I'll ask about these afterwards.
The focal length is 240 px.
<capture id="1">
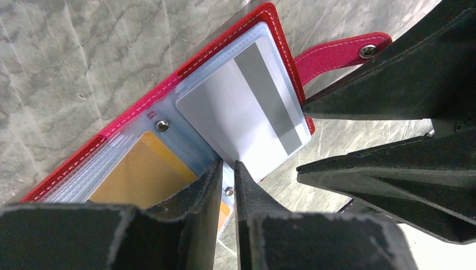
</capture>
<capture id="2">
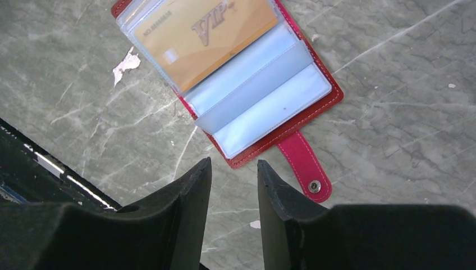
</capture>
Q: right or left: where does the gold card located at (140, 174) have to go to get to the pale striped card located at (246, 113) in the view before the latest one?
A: right
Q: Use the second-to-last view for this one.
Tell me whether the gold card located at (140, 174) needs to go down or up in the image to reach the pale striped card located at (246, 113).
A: up
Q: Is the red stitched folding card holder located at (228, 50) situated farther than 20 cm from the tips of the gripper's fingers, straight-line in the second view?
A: No
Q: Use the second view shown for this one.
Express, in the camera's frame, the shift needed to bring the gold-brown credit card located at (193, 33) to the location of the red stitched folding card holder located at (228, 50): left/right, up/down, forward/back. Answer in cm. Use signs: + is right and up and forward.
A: [2.4, -1.0, 0.4]
